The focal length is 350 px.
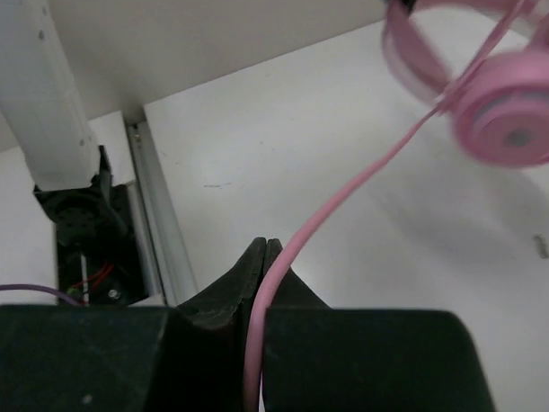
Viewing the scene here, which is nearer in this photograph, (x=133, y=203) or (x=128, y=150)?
(x=133, y=203)

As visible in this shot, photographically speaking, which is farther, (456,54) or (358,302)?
(456,54)

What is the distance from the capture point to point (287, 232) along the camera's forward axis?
1.504ft

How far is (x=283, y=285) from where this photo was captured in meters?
0.093

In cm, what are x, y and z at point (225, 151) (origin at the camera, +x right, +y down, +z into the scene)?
(-7.7, -8.6, 56.1)

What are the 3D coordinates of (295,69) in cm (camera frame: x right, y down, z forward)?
(3.9, -25.8, 66.4)

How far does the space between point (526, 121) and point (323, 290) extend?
0.254m

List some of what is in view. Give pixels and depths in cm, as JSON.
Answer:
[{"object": "white arm segment", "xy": [34, 86], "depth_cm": 27.5}]

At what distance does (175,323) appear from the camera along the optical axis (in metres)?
0.036

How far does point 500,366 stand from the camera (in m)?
0.335

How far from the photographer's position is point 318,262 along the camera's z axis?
16.83 inches

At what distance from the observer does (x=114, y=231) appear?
1.436 feet

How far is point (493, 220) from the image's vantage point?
42.7 centimetres

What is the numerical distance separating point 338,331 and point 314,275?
1.292 feet

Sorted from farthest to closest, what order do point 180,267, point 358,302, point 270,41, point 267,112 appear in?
1. point 270,41
2. point 267,112
3. point 180,267
4. point 358,302

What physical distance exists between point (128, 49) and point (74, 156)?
34.0 centimetres

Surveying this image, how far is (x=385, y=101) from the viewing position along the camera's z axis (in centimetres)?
58.0

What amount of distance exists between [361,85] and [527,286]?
401 millimetres
